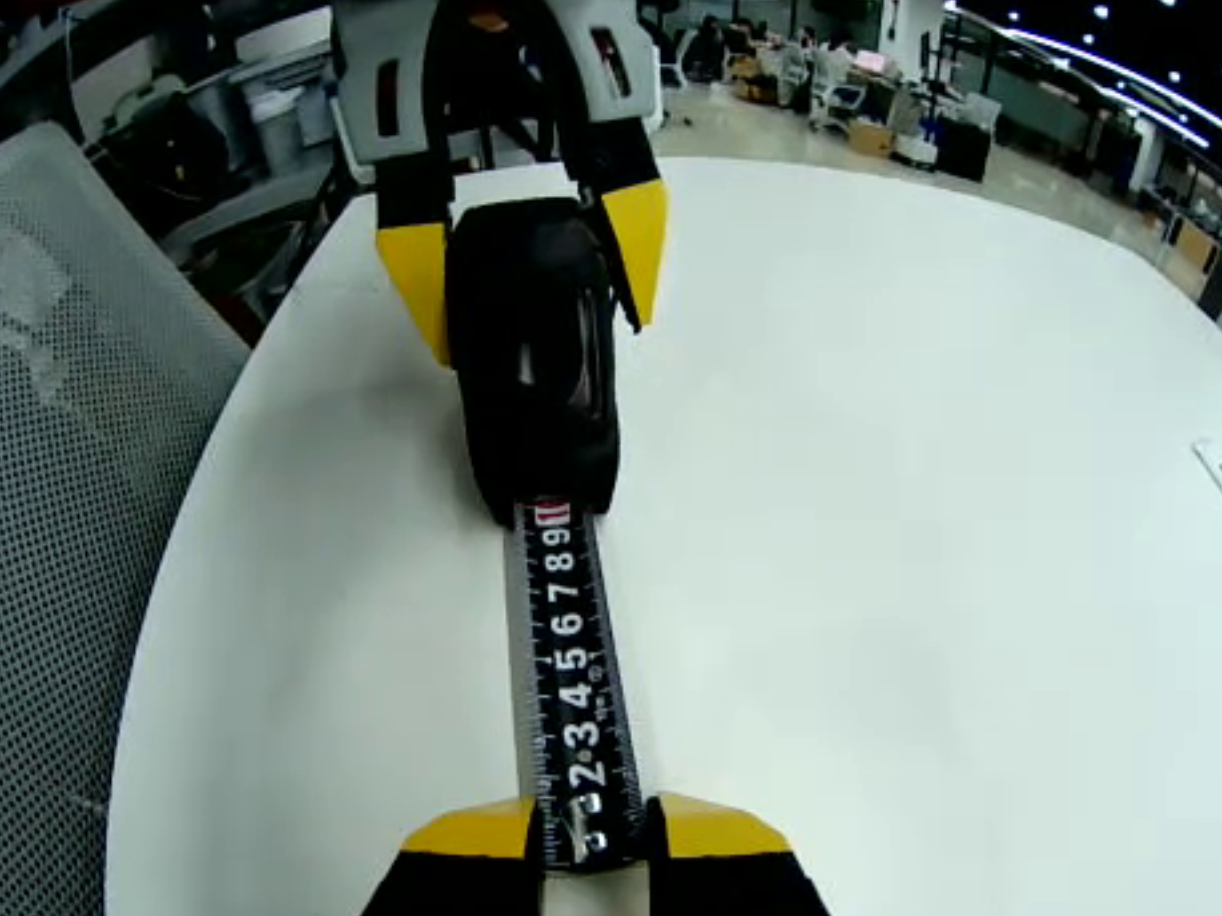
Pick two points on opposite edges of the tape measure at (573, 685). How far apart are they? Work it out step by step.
Actual size ≈ 2.3 cm
Endpoints: (525, 693), (619, 678)
Size in pixels = √((619 - 525)² + (693 - 678)²) = 95 px
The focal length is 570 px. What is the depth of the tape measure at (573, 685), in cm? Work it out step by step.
Distance = focal length × actual size / size in pixels = 570 × 2.3 / 95 = 13.8 cm
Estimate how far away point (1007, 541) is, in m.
0.170
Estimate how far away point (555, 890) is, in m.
0.112
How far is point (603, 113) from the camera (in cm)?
13.4
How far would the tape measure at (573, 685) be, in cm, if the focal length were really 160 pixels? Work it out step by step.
Distance = focal length × actual size / size in pixels = 160 × 2.3 / 95 = 3.9 cm
